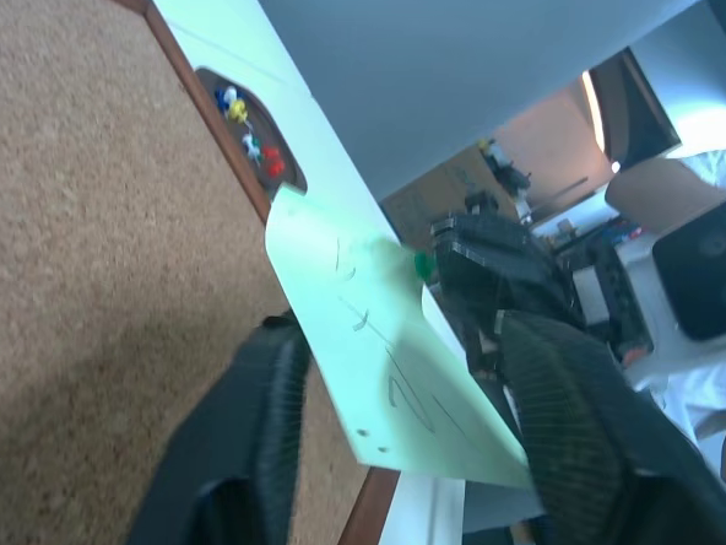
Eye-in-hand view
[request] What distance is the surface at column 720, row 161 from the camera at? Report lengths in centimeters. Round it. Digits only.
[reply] 80
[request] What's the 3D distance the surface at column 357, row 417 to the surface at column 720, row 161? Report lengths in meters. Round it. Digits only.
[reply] 0.95
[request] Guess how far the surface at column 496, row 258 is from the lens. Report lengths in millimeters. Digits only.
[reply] 124
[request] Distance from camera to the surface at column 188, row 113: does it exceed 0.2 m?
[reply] yes
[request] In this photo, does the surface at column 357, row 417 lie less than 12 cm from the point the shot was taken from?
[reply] yes
